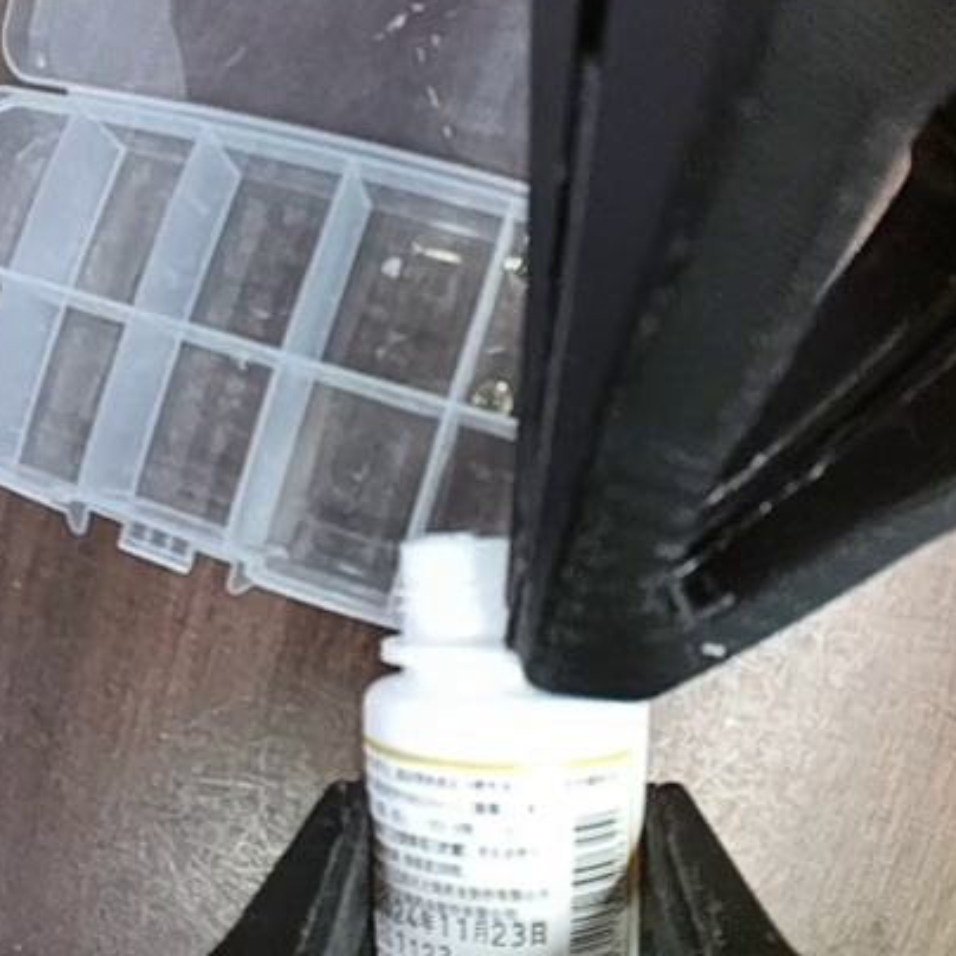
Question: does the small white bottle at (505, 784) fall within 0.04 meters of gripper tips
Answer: yes

